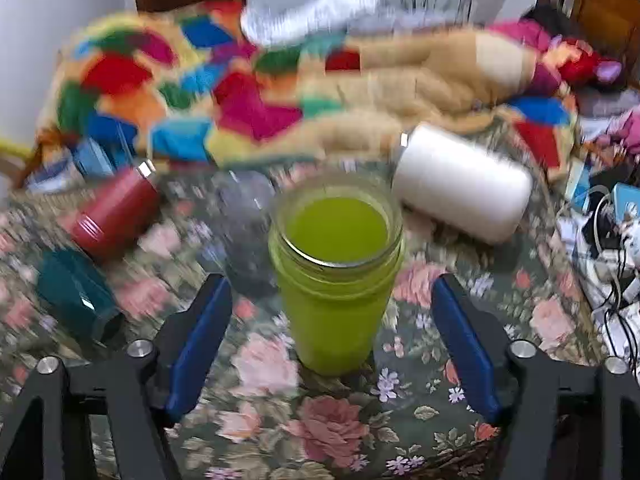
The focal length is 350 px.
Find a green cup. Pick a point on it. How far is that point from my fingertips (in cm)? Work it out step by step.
Where the fingertips would meet: pixel (332, 280), depth ≈ 13.1 cm
Green cup: pixel (336, 273), depth ≈ 12.6 cm
Forward = object depth - fingertip depth = 12.6 - 13.1 = -0.5 cm
Right of the fingertips ≈ 0.2 cm
Down from the fingertips ≈ -0.4 cm
Straight-line distance = √(forward² + right² + down²) = √((-0.5)² + 0.2² + (-0.4)²) = 0.7 cm
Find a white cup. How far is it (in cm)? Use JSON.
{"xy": [461, 183], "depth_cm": 30.4}
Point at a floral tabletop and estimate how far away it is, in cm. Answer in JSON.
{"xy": [332, 436], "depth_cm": 21.6}
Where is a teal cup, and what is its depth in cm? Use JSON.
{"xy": [76, 290], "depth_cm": 22.9}
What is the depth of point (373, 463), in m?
0.201
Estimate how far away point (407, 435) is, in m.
0.216
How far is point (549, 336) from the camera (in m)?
0.264
